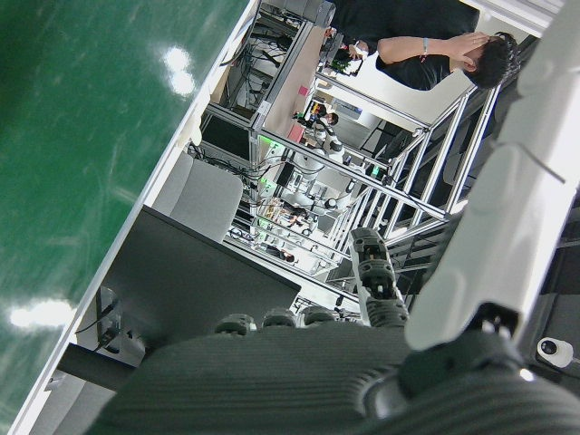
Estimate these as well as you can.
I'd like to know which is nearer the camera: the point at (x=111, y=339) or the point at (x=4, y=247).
point at (x=4, y=247)
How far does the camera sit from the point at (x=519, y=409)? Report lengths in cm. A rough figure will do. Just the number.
6
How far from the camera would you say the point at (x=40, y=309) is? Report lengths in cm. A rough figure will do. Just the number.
19
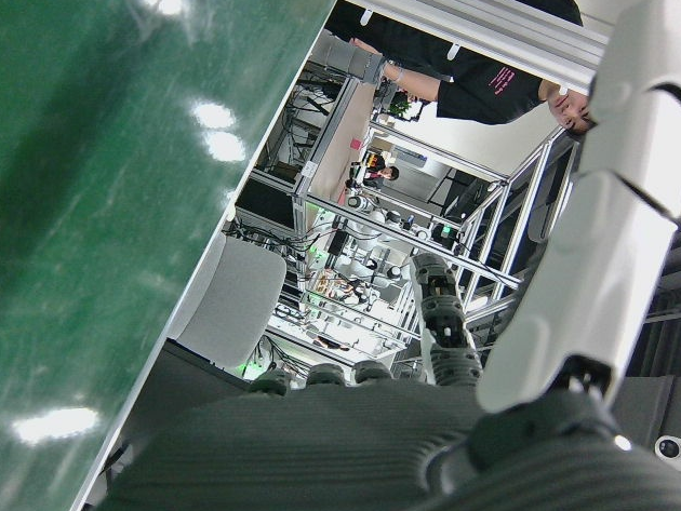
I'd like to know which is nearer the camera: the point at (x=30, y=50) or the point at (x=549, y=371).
point at (x=549, y=371)
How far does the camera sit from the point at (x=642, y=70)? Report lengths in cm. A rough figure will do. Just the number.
8
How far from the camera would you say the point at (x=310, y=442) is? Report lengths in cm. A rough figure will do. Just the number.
8
